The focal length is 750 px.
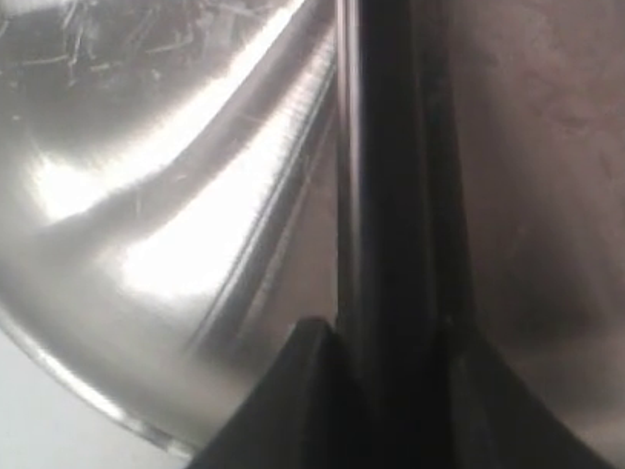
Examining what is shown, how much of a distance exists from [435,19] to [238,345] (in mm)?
78

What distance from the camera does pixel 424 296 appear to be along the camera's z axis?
0.366 ft

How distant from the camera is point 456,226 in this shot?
0.493 ft

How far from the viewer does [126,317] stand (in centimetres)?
16.0

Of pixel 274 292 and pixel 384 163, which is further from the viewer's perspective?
pixel 274 292

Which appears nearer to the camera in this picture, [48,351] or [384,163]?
[384,163]

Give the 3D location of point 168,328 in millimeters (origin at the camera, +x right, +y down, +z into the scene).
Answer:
(-29, 19, 158)

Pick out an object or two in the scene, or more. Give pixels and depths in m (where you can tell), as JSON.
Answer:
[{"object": "knife", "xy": [380, 85]}, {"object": "plate", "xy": [112, 162], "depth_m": 0.165}]

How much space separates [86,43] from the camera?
168 mm

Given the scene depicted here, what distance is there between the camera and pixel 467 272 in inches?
5.87

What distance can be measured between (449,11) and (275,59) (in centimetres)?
3.7

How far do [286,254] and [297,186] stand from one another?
0.01m

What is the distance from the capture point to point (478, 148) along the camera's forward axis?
5.92 inches

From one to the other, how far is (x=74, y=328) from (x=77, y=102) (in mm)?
48

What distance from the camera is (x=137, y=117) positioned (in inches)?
6.46

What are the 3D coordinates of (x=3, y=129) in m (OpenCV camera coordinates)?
(-0.067, -0.023, 0.171)

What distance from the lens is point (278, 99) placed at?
156 millimetres
